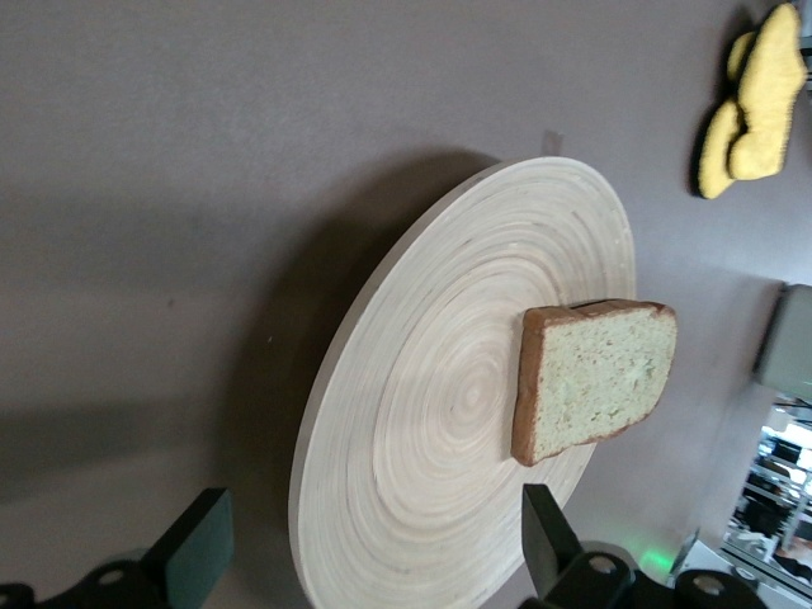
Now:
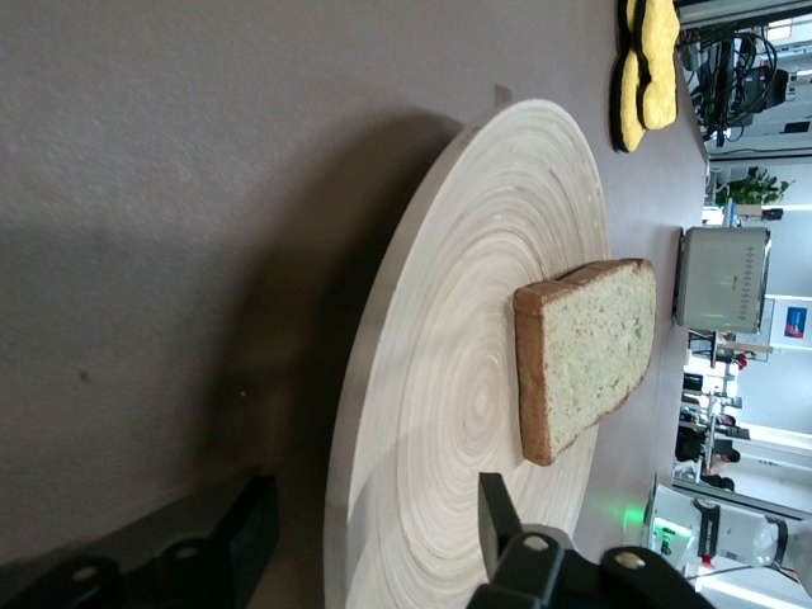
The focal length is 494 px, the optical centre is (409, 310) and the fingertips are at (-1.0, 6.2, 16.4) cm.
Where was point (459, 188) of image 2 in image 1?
[465, 220]
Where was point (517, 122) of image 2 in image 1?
[533, 172]
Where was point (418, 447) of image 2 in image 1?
[400, 413]
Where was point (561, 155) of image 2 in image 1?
[586, 201]
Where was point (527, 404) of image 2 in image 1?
[520, 409]
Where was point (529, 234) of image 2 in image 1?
[548, 264]
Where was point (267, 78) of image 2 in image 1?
[341, 106]
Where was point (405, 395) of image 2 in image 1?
[394, 367]
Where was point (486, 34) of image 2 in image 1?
[543, 86]
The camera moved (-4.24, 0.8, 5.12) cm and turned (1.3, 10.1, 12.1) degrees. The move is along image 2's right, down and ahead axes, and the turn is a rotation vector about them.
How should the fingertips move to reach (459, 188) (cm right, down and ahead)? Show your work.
Same point in image 1: (465, 220)
Lens distortion: small
Corrected for the turn = (465, 220) rotated by (-1.3, -10.1, -12.1) degrees = (359, 231)
Shift in x = 359 - 459 = -100 px
Pixels from centre = 359 - 409 = -50 px
Depth = (focal length * move right - pixels from centre * move ahead) / shift = (494 * (-4.24) - (-50) * 5.12) / (-100) = (-2094.56 - (-256)) / (-100) = -1838.56 / (-100) = 18.4 cm
Right of the camera = (x - centre x) * depth / focal length = (459 - 409) * 18.4 / 494 = 1.9 cm
Down from the camera = (y - centre y) * depth / focal length = (188 - 310) * 18.4 / 494 = -4.5 cm
Offset = (right, down, depth) - fingertips = (1.9, -4.5, 18.4) - (-1.0, 6.2, 16.4) = (2.9, -10.7, 2.0) cm
Would closing now pinch that exact spot? no
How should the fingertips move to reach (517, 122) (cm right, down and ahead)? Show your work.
Same point in image 1: (533, 172)
Lens distortion: small
Corrected for the turn = (533, 172) rotated by (-1.3, -10.1, -12.1) degrees = (414, 174)
Shift in x = 414 - 517 = -103 px
Pixels from centre = 414 - 409 = 5 px
Depth = (focal length * move right - pixels from centre * move ahead) / shift = (494 * (-4.24) - 5 * 5.12) / (-103) = (-2094.56 - 25.6) / (-103) = -2120.16 / (-103) = 20.6 cm
Right of the camera = (x - centre x) * depth / focal length = (517 - 409) * 20.6 / 494 = 4.5 cm
Down from the camera = (y - centre y) * depth / focal length = (122 - 310) * 20.6 / 494 = -7.8 cm
Offset = (right, down, depth) - fingertips = (4.5, -7.8, 20.6) - (-1.0, 6.2, 16.4) = (5.5, -14.0, 4.2) cm
Would closing now pinch that exact spot? no
